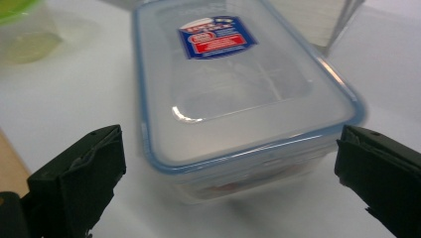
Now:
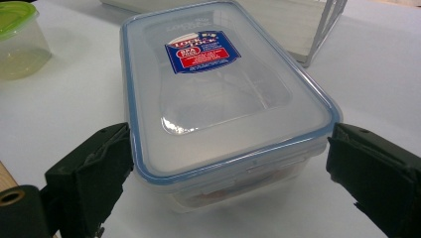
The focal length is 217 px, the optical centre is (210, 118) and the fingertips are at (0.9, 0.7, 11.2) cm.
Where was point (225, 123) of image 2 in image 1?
[238, 113]
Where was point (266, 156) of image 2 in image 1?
[278, 150]
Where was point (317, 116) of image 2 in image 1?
[339, 109]
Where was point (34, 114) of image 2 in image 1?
[42, 98]
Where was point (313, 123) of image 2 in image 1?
[334, 116]
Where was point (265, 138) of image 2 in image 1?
[280, 131]
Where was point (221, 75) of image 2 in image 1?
[233, 64]
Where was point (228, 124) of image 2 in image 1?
[240, 115]
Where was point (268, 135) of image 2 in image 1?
[282, 128]
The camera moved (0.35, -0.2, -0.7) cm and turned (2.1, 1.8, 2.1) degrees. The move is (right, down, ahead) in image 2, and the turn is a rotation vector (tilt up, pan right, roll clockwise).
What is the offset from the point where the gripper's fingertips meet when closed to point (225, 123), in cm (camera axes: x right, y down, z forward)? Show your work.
In image 1: (238, 113)
Lens distortion: small
With the camera's turn undone = (238, 113) rotated by (-2.1, -1.8, -2.1) degrees = (231, 120)
Parallax in x = 231 − 225 = 6 px, too small to triangulate
Estimated depth ≈ 12.4 cm
Right of the camera = (x − centre x) × depth / focal length = (225 − 210) × 12.4 / 217 = 0.9 cm
Down from the camera = (y − centre y) × depth / focal length = (123 − 118) × 12.4 / 217 = 0.3 cm
From the fingertips = (right, down, depth) − fingertips = (0.9, 0.3, 12.4) − (0.9, 0.7, 11.2) = (0.0, -0.4, 1.2) cm
If I closed now, would that point be between the fingertips? maybe
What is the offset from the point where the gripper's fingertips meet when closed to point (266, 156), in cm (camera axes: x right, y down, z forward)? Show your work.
In image 1: (278, 150)
Lens distortion: small
With the camera's turn undone = (278, 150) rotated by (-2.1, -1.8, -2.1) degrees = (272, 155)
Parallax in x = 272 − 266 = 6 px, too small to triangulate
Estimated depth ≈ 11.3 cm
Right of the camera = (x − centre x) × depth / focal length = (266 − 210) × 11.3 / 217 = 2.9 cm
Down from the camera = (y − centre y) × depth / focal length = (156 − 118) × 11.3 / 217 = 2.0 cm
From the fingertips = (right, down, depth) − fingertips = (2.9, 2.0, 11.3) − (0.9, 0.7, 11.2) = (2.0, 1.3, 0.1) cm
If I closed now, would that point be between the fingertips? maybe
